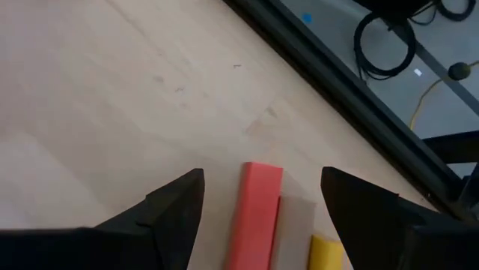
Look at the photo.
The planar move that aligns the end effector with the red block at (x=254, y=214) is 0.2 centimetres left and 4.4 centimetres down.
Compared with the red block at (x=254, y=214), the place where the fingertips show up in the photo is higher.
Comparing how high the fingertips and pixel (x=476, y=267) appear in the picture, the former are higher.
